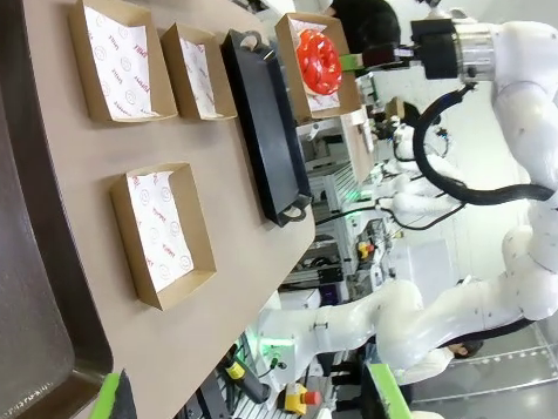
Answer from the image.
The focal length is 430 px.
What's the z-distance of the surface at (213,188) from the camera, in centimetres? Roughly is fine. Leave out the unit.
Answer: 62
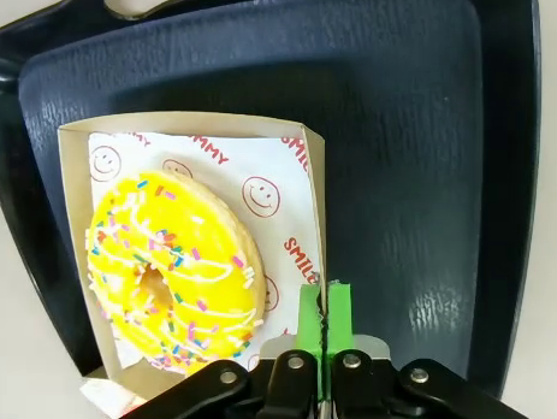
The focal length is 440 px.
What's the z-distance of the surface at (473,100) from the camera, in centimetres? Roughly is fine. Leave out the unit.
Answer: 18
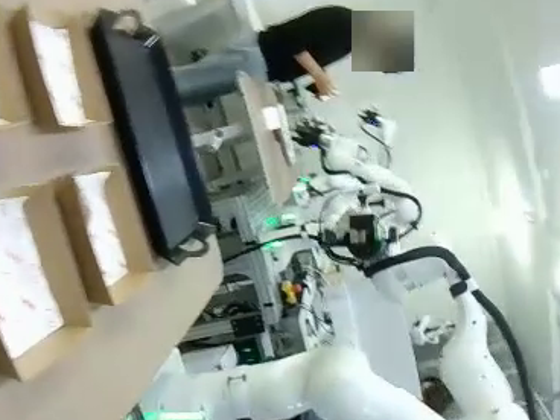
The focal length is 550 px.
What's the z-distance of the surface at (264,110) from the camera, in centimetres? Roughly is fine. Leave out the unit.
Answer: 275
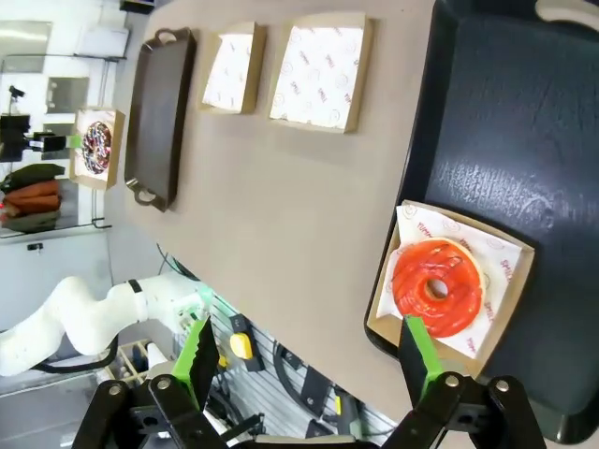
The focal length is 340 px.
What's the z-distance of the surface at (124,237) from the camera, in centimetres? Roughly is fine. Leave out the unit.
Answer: 333
